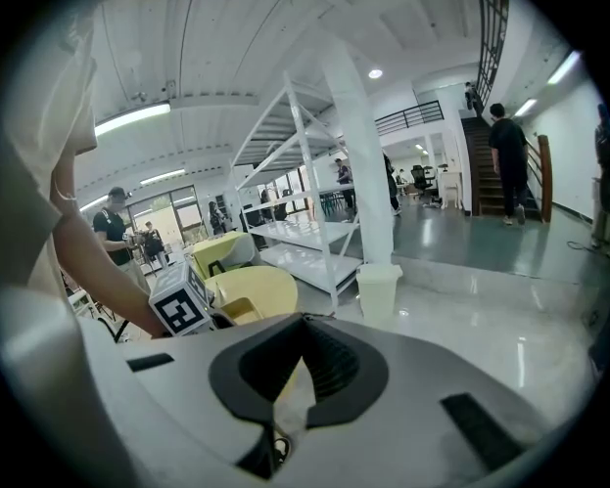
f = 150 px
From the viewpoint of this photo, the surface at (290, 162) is 1.57 m away.
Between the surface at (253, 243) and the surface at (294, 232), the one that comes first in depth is the surface at (253, 243).
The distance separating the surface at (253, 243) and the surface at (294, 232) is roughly 0.61 m.
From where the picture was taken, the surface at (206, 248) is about 1.28 m away.
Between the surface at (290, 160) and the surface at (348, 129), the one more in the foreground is the surface at (348, 129).
